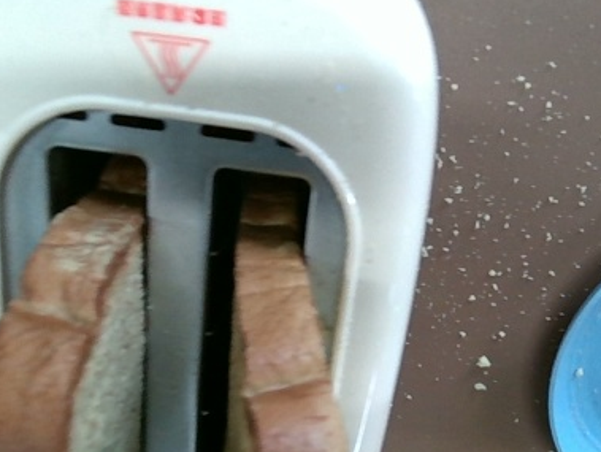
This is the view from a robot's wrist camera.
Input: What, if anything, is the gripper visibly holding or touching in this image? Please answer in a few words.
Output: Nothing; no gripper is visible.
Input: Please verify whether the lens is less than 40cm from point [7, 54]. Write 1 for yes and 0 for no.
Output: 1
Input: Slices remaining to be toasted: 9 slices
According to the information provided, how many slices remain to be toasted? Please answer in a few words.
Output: 9 slices
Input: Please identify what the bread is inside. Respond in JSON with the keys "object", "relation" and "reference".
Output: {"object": "bread", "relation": "in", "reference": "toaster"}
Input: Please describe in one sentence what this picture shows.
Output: The picture shows a white toaster with bread in its two slots, standing on a brown surface scattered with crumbs, with part of a blue object at the right edge.
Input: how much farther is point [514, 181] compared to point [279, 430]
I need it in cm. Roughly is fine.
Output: I'd say 20cm.
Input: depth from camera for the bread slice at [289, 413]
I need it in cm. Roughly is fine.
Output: The camera is 11cm from the bread slice at [289, 413].
